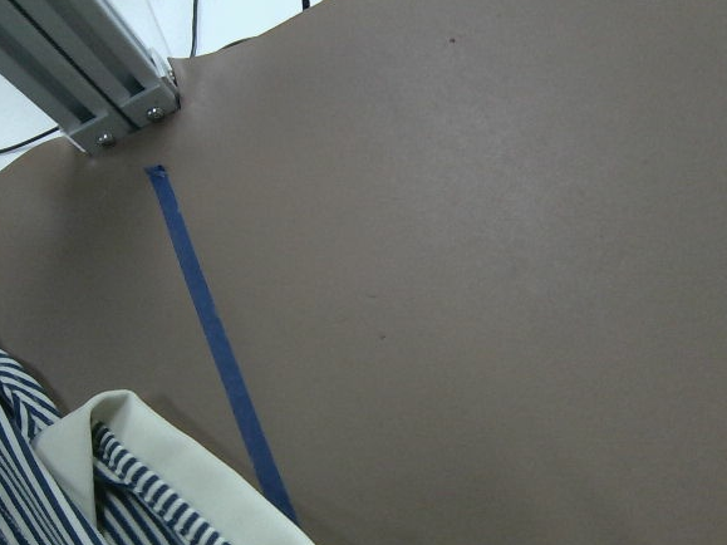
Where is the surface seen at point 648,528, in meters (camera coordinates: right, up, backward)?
(0.109, -0.098, -0.218)

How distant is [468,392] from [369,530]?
0.071 m

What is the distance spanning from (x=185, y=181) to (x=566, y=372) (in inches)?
9.02

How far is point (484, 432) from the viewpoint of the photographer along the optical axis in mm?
246

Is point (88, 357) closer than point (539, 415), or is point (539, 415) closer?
point (539, 415)

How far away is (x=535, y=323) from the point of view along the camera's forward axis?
25.8 centimetres

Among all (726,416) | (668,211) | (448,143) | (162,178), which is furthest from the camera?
(162,178)

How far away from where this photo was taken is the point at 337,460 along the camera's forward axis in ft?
0.842

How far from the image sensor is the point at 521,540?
22.7 centimetres

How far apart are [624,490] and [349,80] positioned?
250 mm

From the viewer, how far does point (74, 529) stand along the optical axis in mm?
257

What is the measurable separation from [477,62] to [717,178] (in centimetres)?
13.6

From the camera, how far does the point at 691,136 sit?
0.274m

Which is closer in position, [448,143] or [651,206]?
[651,206]

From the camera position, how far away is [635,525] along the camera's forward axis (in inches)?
8.65

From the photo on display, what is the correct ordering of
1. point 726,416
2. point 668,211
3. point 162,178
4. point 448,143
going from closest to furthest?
1. point 726,416
2. point 668,211
3. point 448,143
4. point 162,178

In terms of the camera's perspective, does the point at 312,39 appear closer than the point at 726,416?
No

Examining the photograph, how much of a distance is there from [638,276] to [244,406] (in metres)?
0.190

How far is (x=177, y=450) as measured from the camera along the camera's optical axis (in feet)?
0.869

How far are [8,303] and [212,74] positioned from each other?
7.02 inches

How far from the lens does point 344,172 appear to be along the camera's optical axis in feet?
1.025

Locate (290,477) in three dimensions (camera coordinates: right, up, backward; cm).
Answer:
(-3.2, -9.2, -25.9)

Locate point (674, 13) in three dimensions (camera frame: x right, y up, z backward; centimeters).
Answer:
(16.4, 13.7, -30.2)
